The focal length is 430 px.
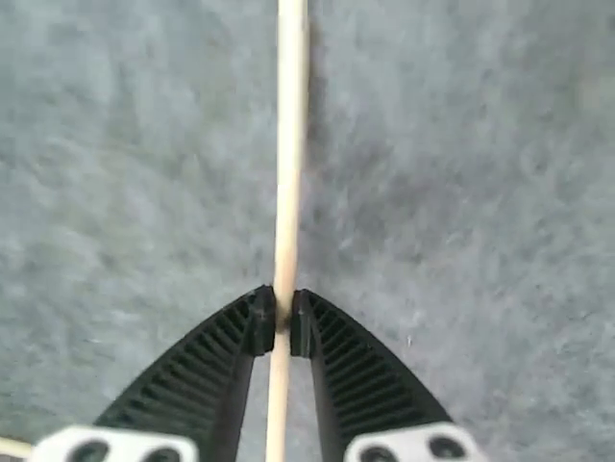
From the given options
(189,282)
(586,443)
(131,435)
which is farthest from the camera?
(586,443)

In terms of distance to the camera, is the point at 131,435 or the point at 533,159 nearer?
the point at 131,435

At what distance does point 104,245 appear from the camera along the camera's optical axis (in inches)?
5.16

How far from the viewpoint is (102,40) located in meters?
0.11

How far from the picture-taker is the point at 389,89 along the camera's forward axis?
0.366 feet

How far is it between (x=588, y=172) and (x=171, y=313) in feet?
0.44

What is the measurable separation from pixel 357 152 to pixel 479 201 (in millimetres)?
39

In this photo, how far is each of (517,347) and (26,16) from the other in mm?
174

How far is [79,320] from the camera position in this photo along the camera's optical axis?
0.472 feet

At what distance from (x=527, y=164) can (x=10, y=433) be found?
0.21m

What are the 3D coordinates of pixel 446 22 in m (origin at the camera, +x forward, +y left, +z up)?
(0.105, -0.031, 0.050)

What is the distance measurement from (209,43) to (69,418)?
0.488ft

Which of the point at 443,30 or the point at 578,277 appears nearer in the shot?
the point at 443,30

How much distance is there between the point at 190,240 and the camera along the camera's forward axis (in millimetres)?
131

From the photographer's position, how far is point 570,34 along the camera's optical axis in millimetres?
106

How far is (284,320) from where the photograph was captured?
5.09 inches

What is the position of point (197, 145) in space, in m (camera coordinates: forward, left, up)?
(0.118, 0.032, 0.023)

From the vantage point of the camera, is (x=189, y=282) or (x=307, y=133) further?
(x=189, y=282)

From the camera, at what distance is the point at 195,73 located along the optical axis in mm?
109

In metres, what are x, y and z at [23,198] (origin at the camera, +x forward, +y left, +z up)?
(0.124, 0.084, 0.009)

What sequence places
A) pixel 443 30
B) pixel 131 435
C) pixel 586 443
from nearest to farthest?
1. pixel 131 435
2. pixel 443 30
3. pixel 586 443

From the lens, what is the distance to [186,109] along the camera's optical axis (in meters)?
0.11
